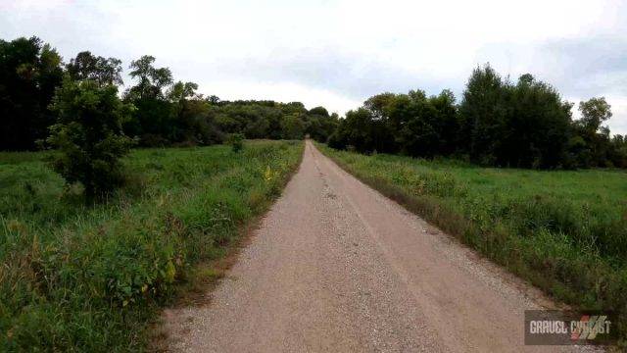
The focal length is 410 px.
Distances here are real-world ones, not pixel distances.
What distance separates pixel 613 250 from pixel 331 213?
728 centimetres

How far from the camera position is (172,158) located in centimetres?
3722

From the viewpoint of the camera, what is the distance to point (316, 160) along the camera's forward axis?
4716 centimetres

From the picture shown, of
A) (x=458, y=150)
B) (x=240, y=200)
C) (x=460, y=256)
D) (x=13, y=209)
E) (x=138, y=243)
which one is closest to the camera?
(x=138, y=243)

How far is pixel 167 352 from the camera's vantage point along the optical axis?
4.34 metres

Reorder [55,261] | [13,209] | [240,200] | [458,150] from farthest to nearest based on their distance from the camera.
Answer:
[458,150]
[13,209]
[240,200]
[55,261]

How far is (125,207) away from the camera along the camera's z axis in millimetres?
10562

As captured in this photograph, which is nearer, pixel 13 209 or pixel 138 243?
pixel 138 243

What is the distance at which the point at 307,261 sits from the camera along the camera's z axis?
7.80 m

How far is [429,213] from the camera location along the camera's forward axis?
41.2 feet

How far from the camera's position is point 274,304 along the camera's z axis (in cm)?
572

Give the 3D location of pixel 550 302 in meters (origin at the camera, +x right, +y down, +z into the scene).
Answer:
(3.61, 1.92, 6.20)

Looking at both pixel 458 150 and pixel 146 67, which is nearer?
pixel 458 150

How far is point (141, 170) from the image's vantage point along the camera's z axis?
2498cm

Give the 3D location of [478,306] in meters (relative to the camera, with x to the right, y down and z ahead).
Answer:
(2.40, 1.88, 5.90)

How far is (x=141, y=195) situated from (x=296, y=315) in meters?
11.7

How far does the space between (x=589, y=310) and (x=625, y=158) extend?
75018 mm

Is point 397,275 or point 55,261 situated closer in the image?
point 55,261

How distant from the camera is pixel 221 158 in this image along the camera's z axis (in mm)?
38438

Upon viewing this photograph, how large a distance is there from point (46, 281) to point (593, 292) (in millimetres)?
7599

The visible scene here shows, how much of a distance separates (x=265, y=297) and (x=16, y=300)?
301 centimetres

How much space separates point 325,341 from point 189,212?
5.32 metres

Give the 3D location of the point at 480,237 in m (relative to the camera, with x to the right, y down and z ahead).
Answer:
(3.78, 1.39, 9.20)
